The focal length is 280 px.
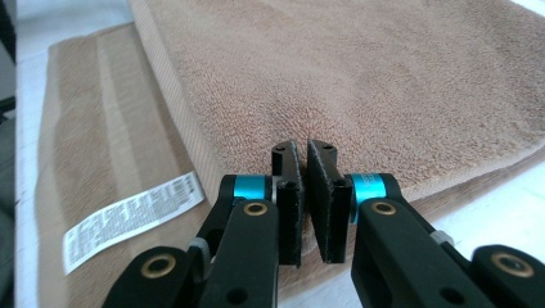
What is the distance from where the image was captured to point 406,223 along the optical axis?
0.214 ft

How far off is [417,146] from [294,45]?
0.124 meters

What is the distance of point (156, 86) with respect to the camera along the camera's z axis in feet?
0.848

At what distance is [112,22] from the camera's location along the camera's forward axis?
0.335 meters

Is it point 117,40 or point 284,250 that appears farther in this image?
point 117,40

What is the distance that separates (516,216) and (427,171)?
2.56 inches

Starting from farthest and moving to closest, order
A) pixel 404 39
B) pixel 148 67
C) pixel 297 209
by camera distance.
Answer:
1. pixel 148 67
2. pixel 404 39
3. pixel 297 209

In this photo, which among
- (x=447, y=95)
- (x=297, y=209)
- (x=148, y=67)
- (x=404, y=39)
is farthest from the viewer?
(x=148, y=67)

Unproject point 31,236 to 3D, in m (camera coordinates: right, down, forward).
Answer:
(-0.162, 0.055, 0.187)

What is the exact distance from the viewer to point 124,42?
307mm

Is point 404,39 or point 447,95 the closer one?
point 447,95

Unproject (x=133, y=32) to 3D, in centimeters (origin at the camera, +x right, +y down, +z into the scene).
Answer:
(-15.8, -14.0, 31.6)

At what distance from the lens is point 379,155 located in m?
0.163

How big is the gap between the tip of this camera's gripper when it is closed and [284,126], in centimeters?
6.0

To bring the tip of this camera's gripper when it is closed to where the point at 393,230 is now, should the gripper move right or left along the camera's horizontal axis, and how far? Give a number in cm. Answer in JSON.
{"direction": "right", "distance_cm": 1.9}

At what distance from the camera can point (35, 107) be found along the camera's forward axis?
26.2 cm

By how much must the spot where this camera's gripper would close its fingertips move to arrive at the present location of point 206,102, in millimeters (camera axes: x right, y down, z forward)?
(-50, -41, 62)

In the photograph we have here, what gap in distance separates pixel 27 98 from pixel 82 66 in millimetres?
59

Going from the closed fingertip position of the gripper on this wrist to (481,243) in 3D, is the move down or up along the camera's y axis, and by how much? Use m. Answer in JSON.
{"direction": "down", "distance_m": 0.042}

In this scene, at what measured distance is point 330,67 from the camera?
211 millimetres

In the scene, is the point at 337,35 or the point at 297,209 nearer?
the point at 297,209

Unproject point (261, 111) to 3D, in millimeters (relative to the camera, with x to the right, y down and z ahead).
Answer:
(-6, -27, 173)

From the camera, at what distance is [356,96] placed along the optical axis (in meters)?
0.193

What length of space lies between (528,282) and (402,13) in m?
0.263

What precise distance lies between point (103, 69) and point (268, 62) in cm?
18.6

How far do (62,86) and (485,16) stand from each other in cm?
40.0

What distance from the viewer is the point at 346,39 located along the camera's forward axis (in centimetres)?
23.4
